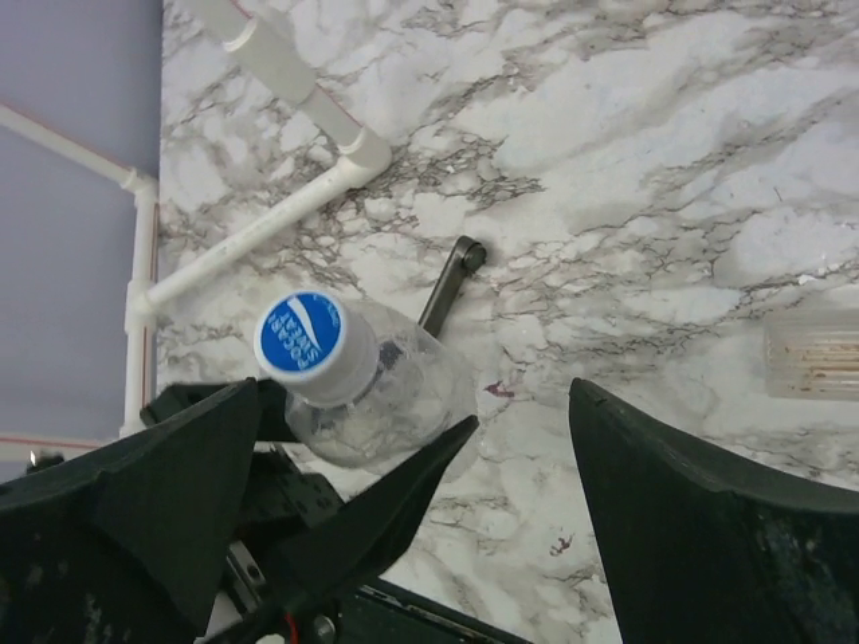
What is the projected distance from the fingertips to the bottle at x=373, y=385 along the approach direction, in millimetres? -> Looks like 16 millimetres.
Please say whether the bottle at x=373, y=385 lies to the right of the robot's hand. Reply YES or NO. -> NO
